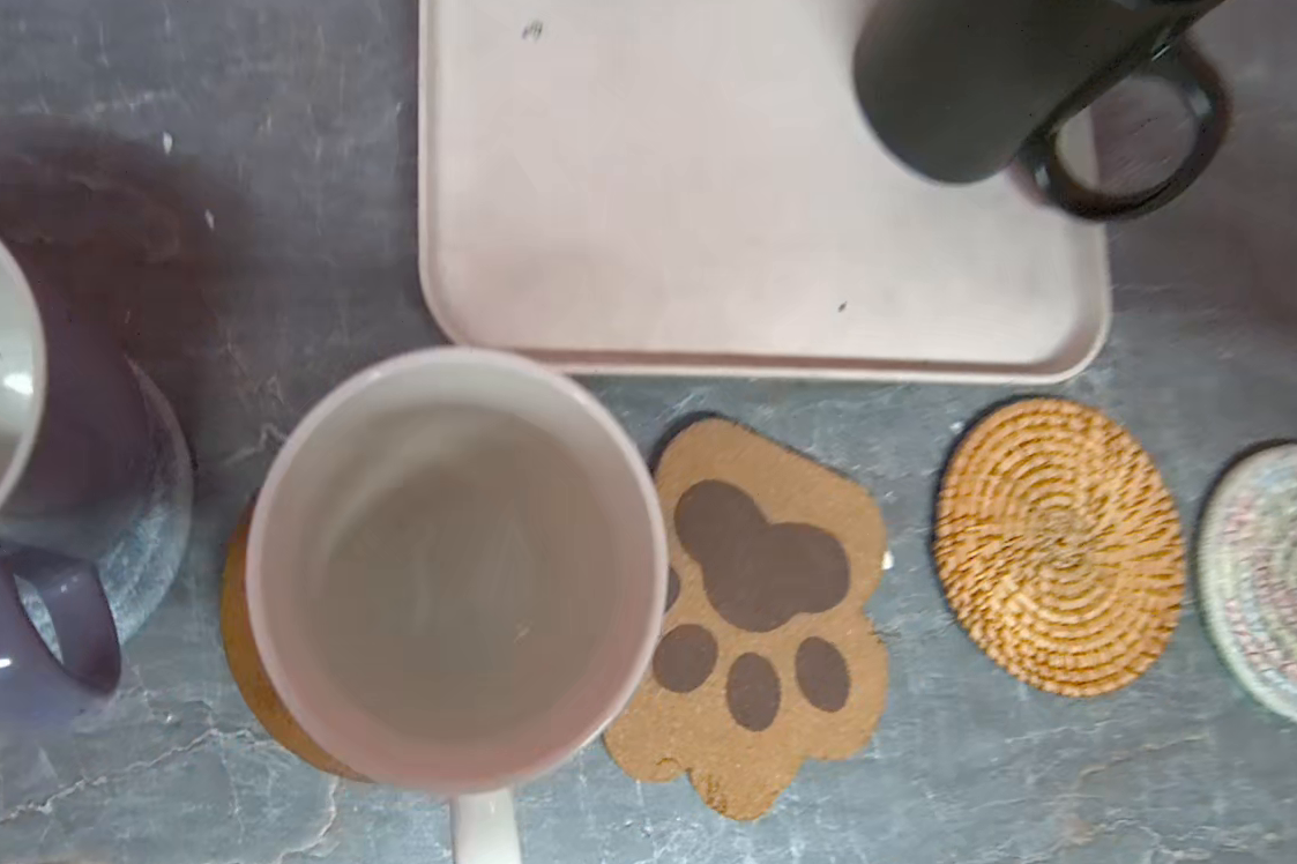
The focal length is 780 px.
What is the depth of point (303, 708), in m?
0.144
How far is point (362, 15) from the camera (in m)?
0.288
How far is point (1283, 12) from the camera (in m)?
0.369
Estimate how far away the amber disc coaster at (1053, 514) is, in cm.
28.2
